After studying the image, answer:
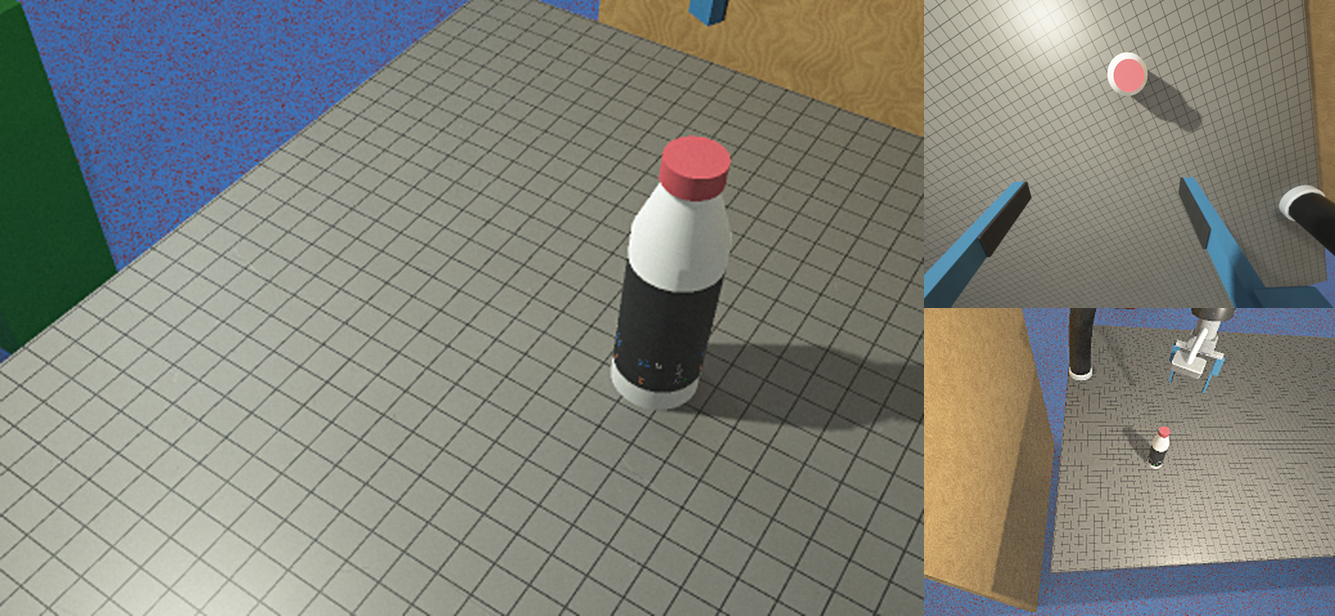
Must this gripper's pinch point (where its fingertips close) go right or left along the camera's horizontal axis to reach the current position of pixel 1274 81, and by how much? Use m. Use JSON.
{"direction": "right", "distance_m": 0.271}

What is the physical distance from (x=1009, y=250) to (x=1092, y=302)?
30.3 cm

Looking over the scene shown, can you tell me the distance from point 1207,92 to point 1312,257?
57.9cm

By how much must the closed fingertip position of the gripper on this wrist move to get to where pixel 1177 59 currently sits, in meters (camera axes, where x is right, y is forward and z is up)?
(0.093, 0.221, 0.176)

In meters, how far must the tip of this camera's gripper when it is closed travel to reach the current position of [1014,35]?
0.332

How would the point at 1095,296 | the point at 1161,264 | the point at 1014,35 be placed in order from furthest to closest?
1. the point at 1095,296
2. the point at 1161,264
3. the point at 1014,35

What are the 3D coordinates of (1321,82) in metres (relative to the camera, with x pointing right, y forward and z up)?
(0.567, 0.556, 0.211)

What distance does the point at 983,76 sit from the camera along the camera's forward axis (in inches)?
12.53

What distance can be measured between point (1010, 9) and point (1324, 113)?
0.853 meters

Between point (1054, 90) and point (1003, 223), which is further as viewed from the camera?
point (1054, 90)

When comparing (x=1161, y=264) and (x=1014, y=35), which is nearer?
(x=1014, y=35)

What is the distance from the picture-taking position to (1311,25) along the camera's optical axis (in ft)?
1.685

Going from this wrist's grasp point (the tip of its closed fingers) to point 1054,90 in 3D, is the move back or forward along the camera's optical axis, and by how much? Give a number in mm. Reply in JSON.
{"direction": "forward", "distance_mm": 235}

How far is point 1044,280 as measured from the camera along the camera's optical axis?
0.532 meters

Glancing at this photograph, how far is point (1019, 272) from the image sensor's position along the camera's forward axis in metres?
0.516

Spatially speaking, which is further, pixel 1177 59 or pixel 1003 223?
pixel 1177 59

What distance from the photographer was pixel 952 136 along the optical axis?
358 millimetres

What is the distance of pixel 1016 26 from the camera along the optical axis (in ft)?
0.957

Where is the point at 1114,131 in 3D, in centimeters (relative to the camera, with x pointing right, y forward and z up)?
(-2.9, 36.4, 4.4)

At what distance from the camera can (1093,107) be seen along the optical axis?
0.344 metres

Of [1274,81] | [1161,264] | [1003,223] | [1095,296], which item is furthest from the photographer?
[1095,296]

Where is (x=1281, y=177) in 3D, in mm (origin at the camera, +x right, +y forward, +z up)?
(337, 418, -52)

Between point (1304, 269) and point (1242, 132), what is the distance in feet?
1.660

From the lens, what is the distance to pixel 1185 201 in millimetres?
87

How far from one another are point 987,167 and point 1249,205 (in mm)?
588

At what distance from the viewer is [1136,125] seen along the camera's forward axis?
14.19 inches

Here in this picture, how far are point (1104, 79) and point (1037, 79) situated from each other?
115mm
